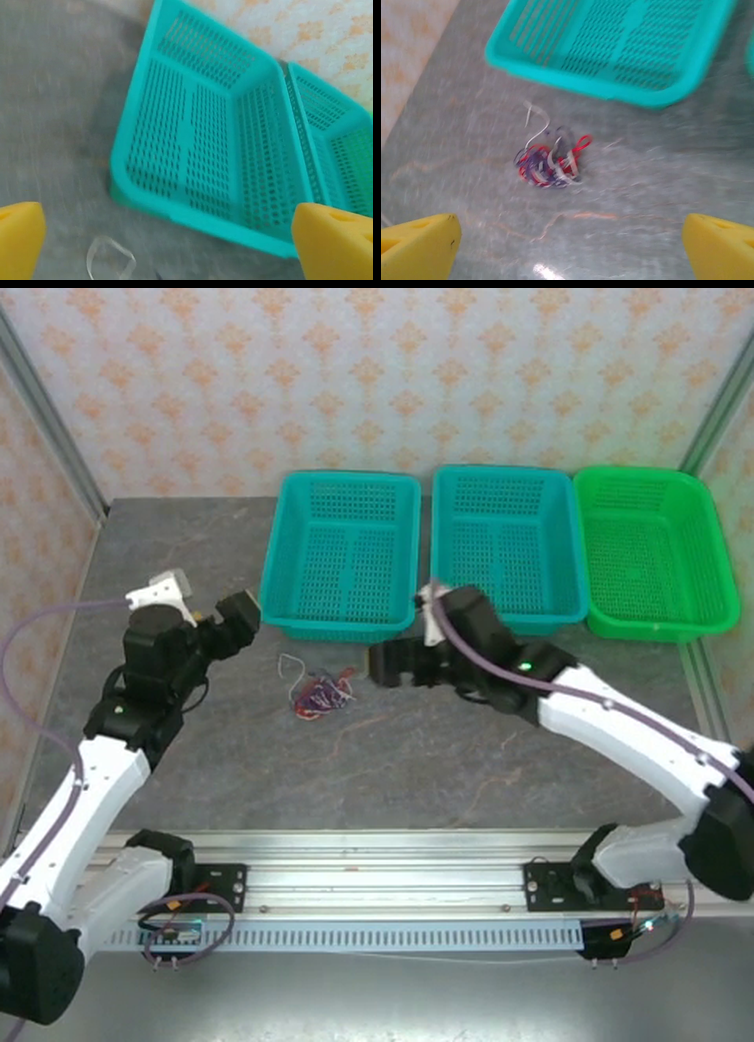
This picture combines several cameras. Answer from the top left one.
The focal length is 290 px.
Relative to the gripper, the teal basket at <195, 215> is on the right.
